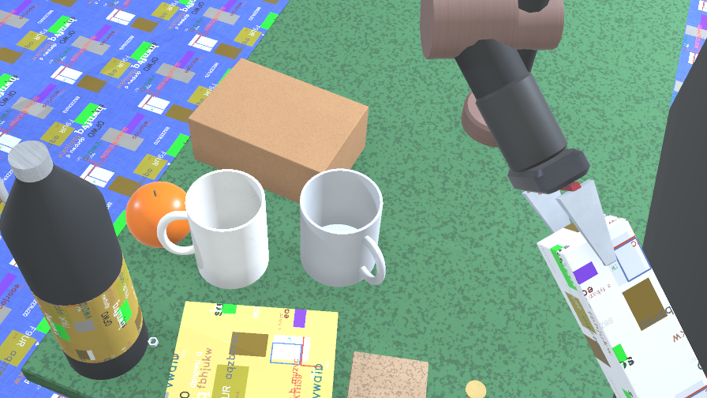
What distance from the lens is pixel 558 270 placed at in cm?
75.5

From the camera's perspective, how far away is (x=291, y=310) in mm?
870

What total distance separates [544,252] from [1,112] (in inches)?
70.46

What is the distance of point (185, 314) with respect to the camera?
0.861 metres

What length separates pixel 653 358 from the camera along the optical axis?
0.724 m

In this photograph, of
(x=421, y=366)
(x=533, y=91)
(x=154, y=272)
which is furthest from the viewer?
(x=154, y=272)

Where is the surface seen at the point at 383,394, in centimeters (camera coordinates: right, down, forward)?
(2.8, 18.7, 74.1)

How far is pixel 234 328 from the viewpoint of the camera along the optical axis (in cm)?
85.3

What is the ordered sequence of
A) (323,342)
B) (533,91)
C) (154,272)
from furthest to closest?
(154,272) > (323,342) > (533,91)

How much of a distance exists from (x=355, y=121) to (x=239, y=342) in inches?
12.13

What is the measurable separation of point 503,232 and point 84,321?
50.7 centimetres

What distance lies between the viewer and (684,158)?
144.3 cm

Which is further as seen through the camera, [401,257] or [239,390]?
[401,257]

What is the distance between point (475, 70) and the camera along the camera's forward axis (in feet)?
2.343

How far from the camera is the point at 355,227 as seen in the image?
37.55 inches

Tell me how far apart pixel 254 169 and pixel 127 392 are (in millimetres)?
307

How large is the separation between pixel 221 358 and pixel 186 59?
1.600 m

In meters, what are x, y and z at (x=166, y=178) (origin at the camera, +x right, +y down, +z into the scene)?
(-0.240, -0.027, 0.995)

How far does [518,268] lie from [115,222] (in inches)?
49.15

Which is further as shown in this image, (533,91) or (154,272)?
(154,272)

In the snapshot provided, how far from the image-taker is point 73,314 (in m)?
0.713

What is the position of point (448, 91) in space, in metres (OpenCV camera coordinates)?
(0.137, -0.156, 1.120)

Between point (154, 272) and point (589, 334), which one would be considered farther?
point (154, 272)
